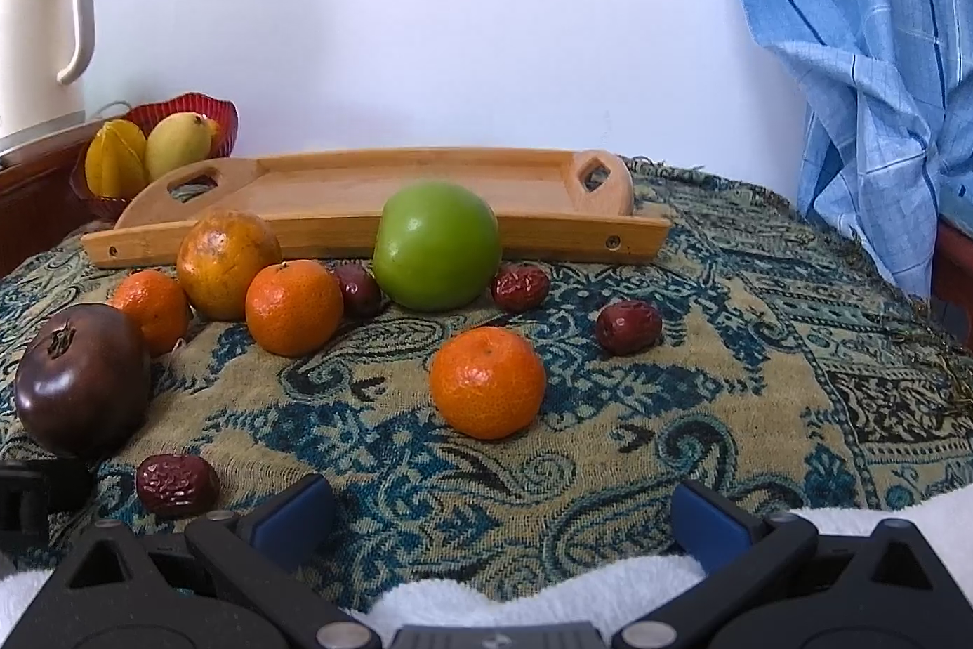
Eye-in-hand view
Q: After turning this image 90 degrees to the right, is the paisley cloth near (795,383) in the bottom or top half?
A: bottom
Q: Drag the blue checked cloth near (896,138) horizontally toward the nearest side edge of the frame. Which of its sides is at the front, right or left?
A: right
